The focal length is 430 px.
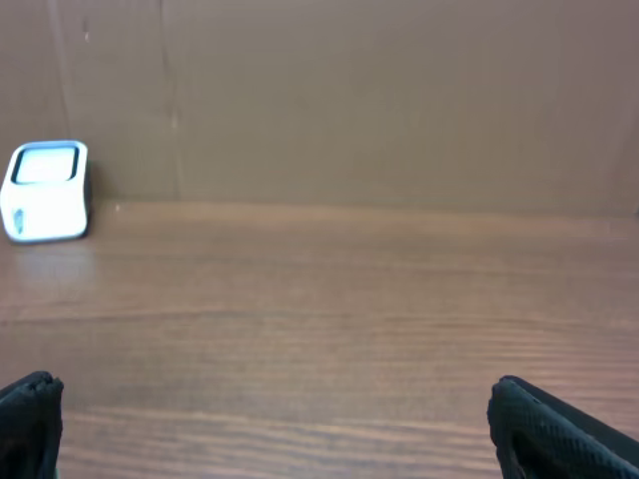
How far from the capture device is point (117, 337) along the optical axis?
35.8 cm

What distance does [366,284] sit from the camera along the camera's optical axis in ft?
1.490

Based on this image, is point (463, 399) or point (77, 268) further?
point (77, 268)

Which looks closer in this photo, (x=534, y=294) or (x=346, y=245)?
(x=534, y=294)

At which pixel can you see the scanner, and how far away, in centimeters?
[45,190], 46.8 centimeters

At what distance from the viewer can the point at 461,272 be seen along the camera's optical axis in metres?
0.488

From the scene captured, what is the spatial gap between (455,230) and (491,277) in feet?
0.364

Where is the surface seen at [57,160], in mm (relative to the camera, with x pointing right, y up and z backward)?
(-327, 99, -511)

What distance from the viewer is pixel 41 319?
36.9 centimetres

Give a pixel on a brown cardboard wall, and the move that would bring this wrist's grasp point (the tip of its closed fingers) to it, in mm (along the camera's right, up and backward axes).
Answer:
[368,93], offset (69, 220, -461)

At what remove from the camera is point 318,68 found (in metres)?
0.540

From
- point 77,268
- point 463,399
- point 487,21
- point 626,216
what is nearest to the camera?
point 463,399

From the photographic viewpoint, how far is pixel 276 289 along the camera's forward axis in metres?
0.436

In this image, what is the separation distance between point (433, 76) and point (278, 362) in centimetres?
40.2

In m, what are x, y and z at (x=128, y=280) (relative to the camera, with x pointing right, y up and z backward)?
(-0.198, -0.042, -0.433)

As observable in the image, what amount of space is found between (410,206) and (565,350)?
297 mm

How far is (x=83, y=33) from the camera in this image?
1.686 ft

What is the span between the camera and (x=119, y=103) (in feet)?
1.819

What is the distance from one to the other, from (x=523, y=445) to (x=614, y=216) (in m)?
0.680
